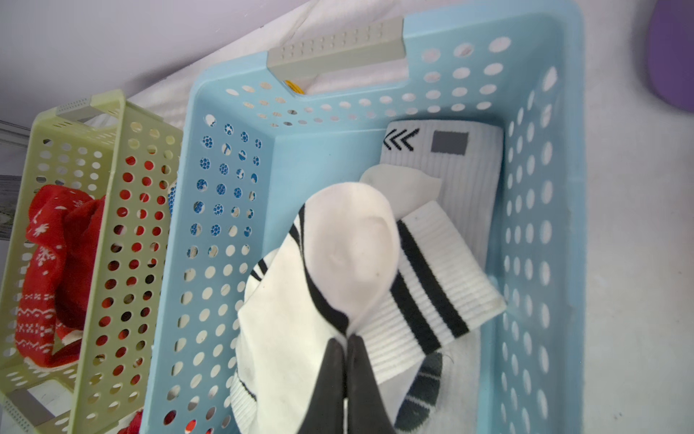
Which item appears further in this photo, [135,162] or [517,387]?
[135,162]

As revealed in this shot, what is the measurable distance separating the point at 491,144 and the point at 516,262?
71 millimetres

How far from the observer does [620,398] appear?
0.131 m

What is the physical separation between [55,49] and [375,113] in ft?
1.501

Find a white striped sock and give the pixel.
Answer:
(349, 241)

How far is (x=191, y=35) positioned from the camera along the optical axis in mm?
312

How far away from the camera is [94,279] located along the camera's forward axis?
20.0 centimetres

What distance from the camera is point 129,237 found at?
0.734ft

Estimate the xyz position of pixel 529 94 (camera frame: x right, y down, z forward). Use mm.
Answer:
(91, -53, 118)

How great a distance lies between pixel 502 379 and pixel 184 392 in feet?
0.678

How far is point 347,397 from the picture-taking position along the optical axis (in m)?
0.074

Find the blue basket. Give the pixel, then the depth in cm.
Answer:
(533, 210), 10.8 cm

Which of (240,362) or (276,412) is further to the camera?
(240,362)

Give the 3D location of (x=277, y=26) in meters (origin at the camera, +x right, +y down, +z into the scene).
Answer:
(-0.071, -0.188, 0.265)

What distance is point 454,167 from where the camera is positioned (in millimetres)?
160

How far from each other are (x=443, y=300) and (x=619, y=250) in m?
0.102

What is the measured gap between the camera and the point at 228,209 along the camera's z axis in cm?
19.6

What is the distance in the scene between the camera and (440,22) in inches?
4.25

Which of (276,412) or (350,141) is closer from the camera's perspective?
(276,412)
